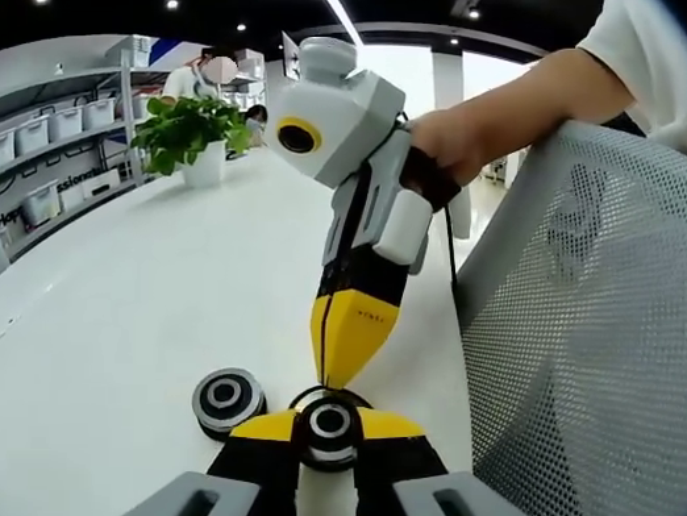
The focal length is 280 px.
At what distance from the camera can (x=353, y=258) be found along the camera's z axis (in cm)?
13.1

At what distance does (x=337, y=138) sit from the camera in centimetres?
14.8

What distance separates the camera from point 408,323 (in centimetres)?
20.8

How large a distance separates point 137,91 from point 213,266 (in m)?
3.291

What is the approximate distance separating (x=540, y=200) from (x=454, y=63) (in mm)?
5994

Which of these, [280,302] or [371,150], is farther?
[280,302]

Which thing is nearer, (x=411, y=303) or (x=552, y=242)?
(x=552, y=242)

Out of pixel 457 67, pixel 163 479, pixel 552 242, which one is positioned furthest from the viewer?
pixel 457 67

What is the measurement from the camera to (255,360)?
0.177 meters

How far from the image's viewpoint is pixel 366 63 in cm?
447.2

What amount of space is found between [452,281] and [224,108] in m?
0.745

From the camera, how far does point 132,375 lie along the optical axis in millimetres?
155

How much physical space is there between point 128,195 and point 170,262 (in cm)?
91.6

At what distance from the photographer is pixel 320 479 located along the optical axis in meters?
0.104

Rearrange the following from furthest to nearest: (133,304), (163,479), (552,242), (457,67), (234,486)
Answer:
(457,67), (133,304), (552,242), (163,479), (234,486)

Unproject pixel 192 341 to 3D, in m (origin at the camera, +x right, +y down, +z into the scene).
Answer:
(-0.121, 0.065, 0.192)

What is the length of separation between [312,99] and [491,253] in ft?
0.634

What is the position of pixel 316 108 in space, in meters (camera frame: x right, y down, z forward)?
(-0.014, -0.081, 0.135)

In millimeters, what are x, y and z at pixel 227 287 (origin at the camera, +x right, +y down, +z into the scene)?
(-116, 28, 259)

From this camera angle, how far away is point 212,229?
15.90 inches

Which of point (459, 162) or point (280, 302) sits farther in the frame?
point (280, 302)

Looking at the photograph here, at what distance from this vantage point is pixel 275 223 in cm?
40.6

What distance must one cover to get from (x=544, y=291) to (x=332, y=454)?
0.553ft
